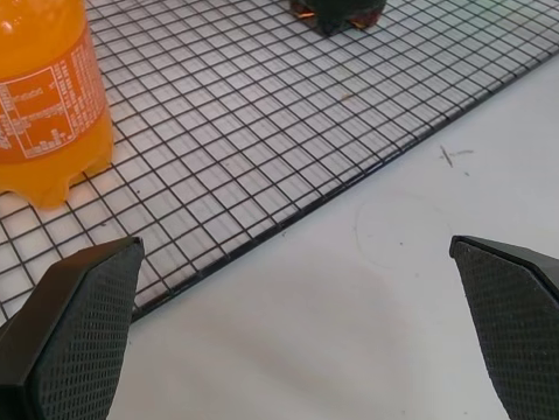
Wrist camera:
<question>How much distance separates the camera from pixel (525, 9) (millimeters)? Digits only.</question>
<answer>320</answer>
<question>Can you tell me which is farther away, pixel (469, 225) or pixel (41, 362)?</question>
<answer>pixel (469, 225)</answer>
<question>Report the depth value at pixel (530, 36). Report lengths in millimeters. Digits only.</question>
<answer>298</answer>
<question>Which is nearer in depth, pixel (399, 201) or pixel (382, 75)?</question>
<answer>pixel (399, 201)</answer>
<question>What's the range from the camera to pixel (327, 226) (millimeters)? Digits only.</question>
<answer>192</answer>
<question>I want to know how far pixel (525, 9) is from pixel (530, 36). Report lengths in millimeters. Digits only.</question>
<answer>36</answer>
